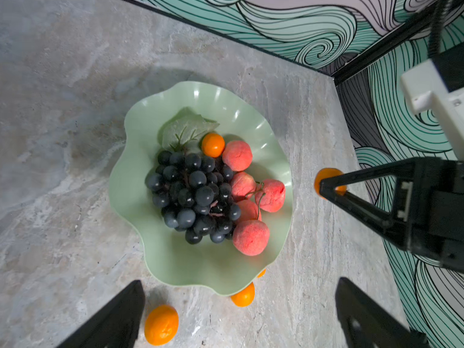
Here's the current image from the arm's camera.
how far to strafe and how far to raise or lower to aim at the orange near (161, 327)
[inches] Answer in JSON. Use signs: + is right and up. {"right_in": -2.9, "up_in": -4.9}
Tell me the sideways offset of the glossy mint-green wavy bowl near (209, 265) relative to the end effector. [inches] Answer in JSON. Count right as positive. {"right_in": -1.3}
Please report the distance between the lens and the orange near (161, 327). [inches] Answer in JSON. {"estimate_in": 7.7}
depth from camera for the glossy mint-green wavy bowl near (209, 265)
[inches] Answer in JSON. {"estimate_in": 8.7}
